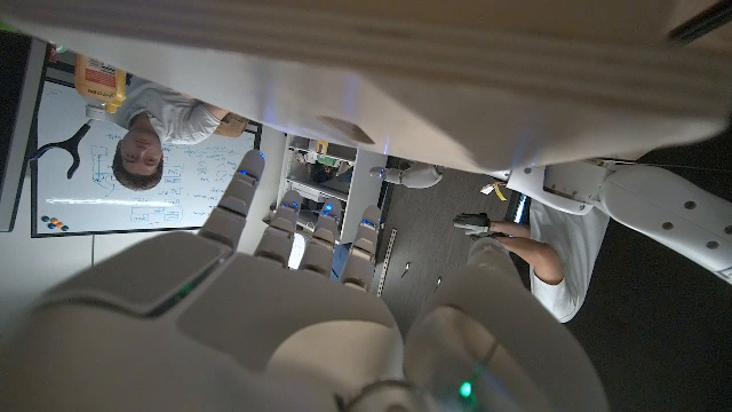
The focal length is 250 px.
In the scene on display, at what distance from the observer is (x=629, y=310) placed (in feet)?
3.92

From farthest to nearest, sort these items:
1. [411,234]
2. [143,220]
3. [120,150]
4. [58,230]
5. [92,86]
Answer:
[411,234] → [143,220] → [58,230] → [120,150] → [92,86]

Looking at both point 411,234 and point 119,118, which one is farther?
point 411,234

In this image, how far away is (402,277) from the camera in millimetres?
2279

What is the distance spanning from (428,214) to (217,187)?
171.0 centimetres

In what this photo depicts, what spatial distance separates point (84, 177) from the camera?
1450 mm

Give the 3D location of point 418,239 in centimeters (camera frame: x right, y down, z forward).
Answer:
(49.4, 22.0, 219.3)

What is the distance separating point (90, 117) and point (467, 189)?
6.527 ft

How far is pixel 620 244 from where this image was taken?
1215 mm

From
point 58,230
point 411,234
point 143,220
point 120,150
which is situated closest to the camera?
point 120,150

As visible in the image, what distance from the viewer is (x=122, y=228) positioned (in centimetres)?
163.5

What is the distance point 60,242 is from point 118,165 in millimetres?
963

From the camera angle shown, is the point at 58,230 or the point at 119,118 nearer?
the point at 119,118

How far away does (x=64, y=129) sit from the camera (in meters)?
1.36

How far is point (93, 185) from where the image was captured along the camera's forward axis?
1.48 m

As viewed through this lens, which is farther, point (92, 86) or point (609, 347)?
point (609, 347)

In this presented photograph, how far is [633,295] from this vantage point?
1.19m

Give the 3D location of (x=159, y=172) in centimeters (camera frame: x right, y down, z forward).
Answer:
(-102.0, -18.7, 128.3)

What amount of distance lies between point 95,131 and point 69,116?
0.11 metres

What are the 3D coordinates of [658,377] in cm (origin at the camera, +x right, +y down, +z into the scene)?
(133.6, 68.5, 114.1)

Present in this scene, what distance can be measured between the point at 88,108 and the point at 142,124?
0.79 meters

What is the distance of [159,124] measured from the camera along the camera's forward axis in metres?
1.23

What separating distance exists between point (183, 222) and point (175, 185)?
0.854 ft
